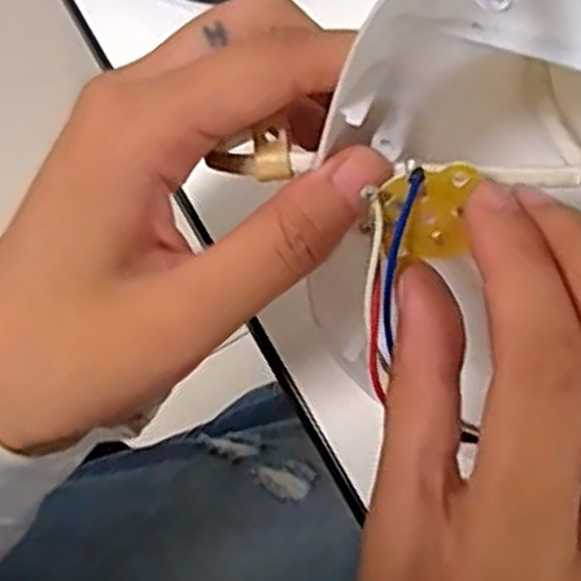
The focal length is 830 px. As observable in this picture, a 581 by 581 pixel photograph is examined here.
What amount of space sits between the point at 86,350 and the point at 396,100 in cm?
8.6

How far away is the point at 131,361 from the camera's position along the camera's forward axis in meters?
0.179

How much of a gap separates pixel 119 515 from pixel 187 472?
0.044 m

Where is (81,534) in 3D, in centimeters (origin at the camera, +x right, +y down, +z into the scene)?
(-10.5, 12.0, 44.1)

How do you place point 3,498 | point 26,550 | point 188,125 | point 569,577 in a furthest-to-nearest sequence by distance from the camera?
point 26,550
point 3,498
point 188,125
point 569,577

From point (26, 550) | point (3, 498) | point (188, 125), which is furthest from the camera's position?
point (26, 550)

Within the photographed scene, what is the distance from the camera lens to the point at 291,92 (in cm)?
17.7

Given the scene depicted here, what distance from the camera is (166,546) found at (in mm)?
442

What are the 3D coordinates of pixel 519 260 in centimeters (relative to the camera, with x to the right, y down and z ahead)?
(4.3, -0.6, 15.8)

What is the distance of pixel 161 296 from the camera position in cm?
17.6

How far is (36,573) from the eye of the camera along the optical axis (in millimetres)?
430

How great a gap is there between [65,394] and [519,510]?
0.094m

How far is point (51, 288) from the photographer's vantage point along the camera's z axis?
18.0 centimetres

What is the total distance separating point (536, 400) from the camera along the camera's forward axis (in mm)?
149

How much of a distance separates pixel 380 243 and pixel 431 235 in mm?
13

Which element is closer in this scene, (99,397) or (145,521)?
(99,397)

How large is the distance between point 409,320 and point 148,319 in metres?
0.059

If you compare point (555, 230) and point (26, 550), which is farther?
point (26, 550)

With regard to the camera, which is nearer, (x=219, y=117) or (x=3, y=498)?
(x=219, y=117)

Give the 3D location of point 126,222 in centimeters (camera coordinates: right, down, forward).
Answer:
(-3.4, -1.5, 17.4)

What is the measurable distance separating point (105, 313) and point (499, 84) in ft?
0.437

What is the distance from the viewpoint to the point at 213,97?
0.564 ft

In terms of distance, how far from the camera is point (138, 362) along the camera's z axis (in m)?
0.180
